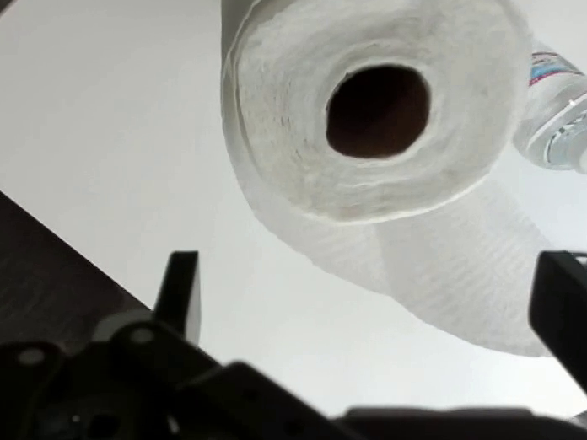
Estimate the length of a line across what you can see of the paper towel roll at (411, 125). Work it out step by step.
Physical span ~ 12.3 cm
Edge pixels: (223, 125), (514, 125)
Span in pixels = 514 - 223 = 291 px
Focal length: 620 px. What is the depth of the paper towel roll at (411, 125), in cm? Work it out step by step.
Depth = focal length * physical span / span in pixels = 620 * 12.3 / 291 = 26.2 cm
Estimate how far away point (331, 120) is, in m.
0.27
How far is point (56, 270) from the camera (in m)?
1.20
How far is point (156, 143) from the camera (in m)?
0.59
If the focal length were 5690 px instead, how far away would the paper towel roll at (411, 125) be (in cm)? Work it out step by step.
Depth = focal length * physical span / span in pixels = 5690 * 12.3 / 291 = 240.5 cm
